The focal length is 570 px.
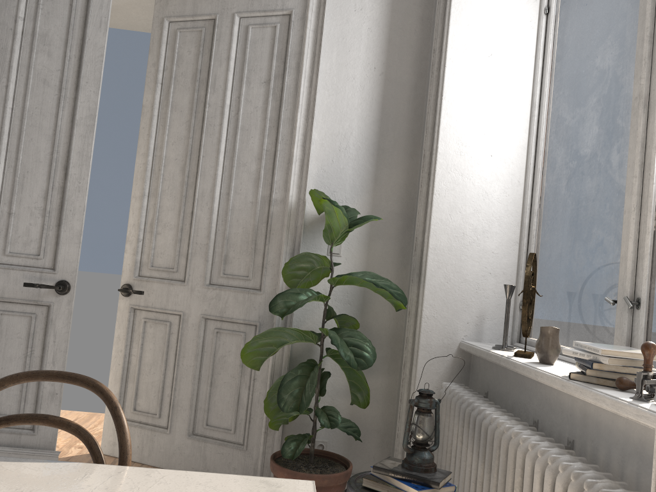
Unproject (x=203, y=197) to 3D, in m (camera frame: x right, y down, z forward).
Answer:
(-0.73, -0.31, 3.31)

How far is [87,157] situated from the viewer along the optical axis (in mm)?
3079

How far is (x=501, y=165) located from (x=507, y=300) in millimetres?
731

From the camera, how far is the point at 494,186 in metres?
2.84

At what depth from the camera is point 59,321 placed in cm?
303

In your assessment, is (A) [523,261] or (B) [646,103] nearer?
(B) [646,103]

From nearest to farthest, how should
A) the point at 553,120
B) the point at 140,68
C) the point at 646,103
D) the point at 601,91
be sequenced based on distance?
the point at 646,103 → the point at 601,91 → the point at 553,120 → the point at 140,68

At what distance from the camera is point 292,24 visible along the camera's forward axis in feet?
10.5

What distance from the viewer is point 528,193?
2814 mm

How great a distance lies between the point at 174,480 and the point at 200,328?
226 centimetres

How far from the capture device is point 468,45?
9.39 feet

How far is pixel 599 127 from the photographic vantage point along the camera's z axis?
229 centimetres

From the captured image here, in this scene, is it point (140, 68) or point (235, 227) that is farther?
point (140, 68)

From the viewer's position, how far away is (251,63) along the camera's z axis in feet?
10.8

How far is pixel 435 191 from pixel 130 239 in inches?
73.2

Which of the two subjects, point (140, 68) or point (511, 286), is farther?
point (140, 68)

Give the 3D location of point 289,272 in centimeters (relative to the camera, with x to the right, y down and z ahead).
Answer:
(-20, 11, 297)

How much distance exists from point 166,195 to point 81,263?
4246cm

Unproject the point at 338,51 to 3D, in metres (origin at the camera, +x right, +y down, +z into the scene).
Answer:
(0.06, -1.12, 3.18)

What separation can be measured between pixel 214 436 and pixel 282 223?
4.10 ft

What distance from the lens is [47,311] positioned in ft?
9.98

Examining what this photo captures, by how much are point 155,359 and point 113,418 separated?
7.54ft

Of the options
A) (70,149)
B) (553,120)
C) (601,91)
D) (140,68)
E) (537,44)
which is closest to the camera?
(601,91)
